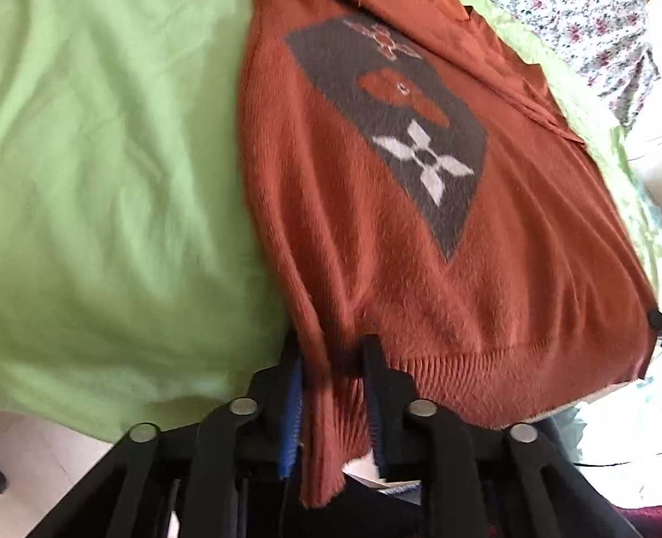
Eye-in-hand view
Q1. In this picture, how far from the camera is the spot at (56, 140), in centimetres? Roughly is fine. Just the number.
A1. 10

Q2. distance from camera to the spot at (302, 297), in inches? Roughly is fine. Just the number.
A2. 5

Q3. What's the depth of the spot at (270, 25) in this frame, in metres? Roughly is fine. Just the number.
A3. 0.17

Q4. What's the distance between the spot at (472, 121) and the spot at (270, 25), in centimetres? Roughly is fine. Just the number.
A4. 18

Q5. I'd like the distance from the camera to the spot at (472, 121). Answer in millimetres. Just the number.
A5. 243

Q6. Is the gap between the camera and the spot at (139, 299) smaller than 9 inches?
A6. yep

